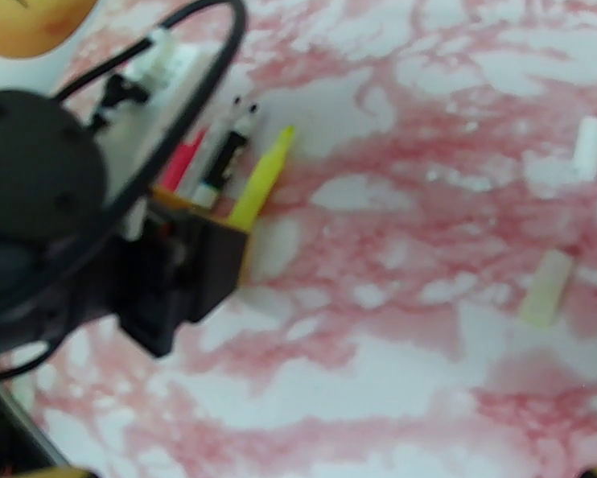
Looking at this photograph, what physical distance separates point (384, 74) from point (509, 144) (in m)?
0.10

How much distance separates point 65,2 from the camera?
0.67m

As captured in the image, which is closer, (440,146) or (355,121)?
(440,146)

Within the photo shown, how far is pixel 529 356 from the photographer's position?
233 mm

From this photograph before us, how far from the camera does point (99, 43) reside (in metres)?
0.59

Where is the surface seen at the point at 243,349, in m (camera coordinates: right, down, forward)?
(-0.034, 0.067, 0.322)

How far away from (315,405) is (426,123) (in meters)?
0.17

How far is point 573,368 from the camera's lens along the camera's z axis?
0.719 ft

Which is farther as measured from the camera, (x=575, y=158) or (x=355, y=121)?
(x=355, y=121)

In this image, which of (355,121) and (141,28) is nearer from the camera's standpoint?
(355,121)

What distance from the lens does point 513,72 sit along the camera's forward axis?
28.7cm

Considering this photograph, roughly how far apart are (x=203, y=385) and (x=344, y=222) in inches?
5.30

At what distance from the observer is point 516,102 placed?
280mm

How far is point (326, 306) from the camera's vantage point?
302mm

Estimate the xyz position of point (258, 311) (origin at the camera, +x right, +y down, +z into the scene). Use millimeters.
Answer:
(-24, 43, 326)

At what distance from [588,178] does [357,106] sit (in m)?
0.16

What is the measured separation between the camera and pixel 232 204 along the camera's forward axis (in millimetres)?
366
